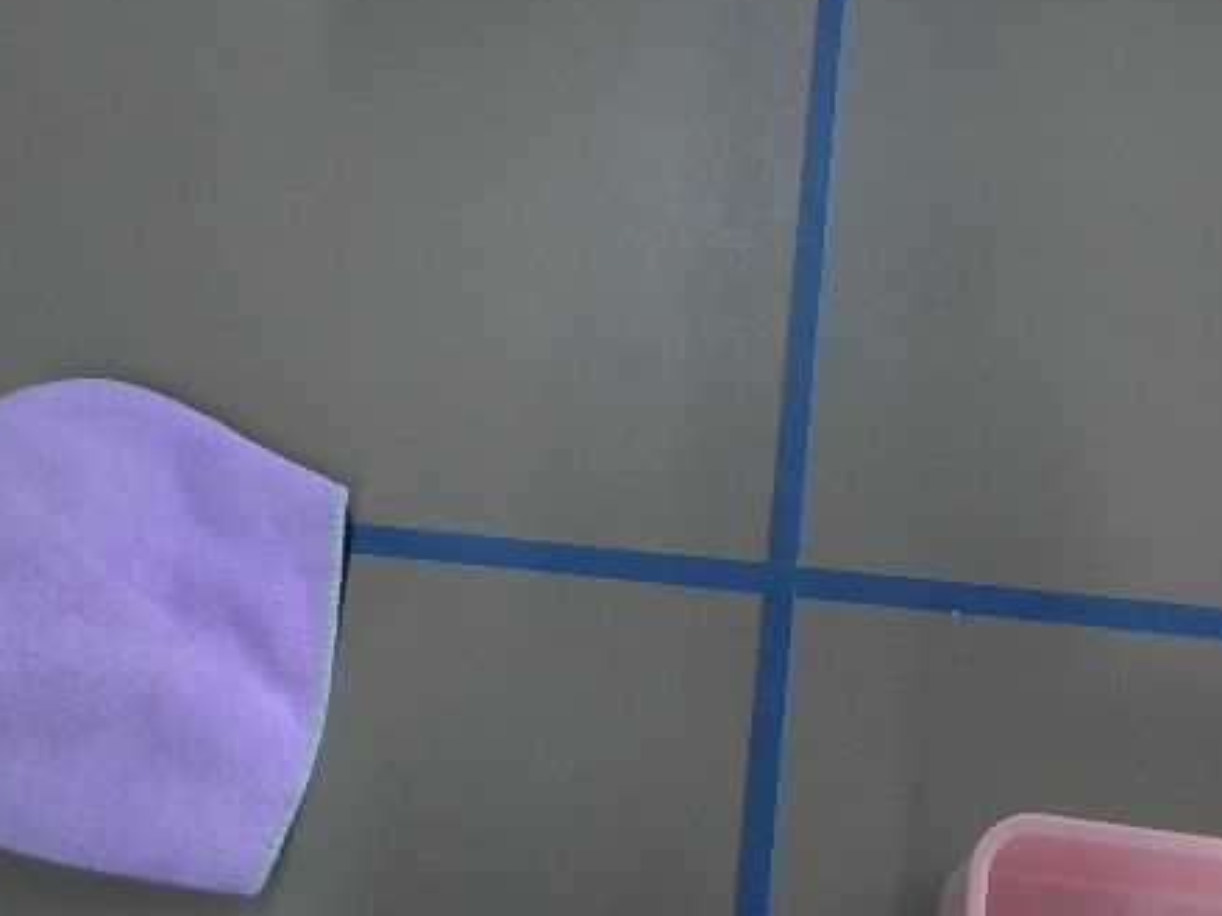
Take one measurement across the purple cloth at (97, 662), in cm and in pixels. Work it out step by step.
True size ≈ 14.5 cm
Edges: (45, 858), (167, 401)
Size in the image = sqrt((167 - 45)^2 + (858 - 401)^2) = 473 px
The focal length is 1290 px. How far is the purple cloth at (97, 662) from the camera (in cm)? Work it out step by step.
Distance = focal length * true size / size in the image = 1290 * 14.5 / 473 = 39.5 cm
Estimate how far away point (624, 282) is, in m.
0.46
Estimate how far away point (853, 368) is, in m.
0.44
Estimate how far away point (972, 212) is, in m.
0.46
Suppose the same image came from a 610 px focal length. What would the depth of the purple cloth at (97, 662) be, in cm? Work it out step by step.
Distance = focal length * true size / size in the image = 610 * 14.5 / 473 = 18.7 cm
